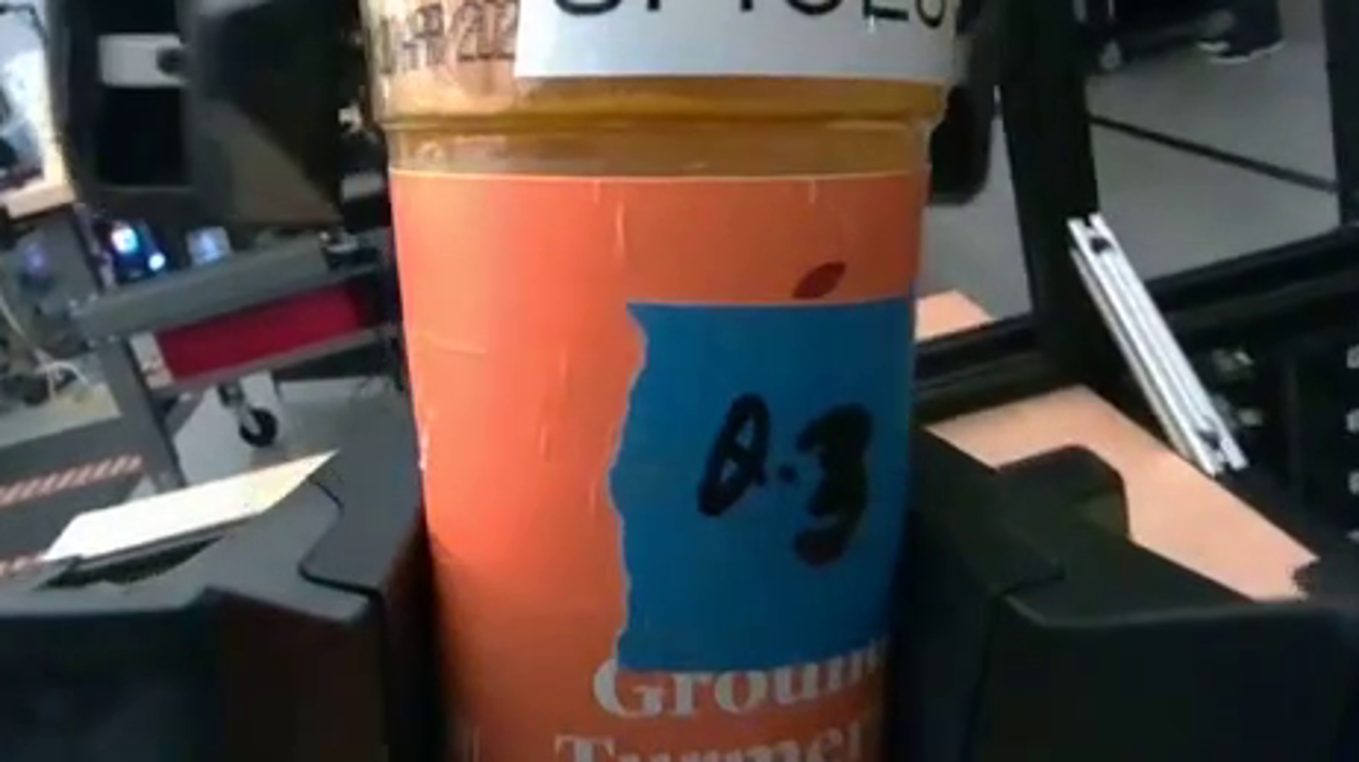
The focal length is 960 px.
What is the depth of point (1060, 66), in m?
0.53
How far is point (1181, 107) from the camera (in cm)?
348.7
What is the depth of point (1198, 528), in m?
0.45
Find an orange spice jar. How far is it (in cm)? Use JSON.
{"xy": [666, 301], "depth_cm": 5.7}
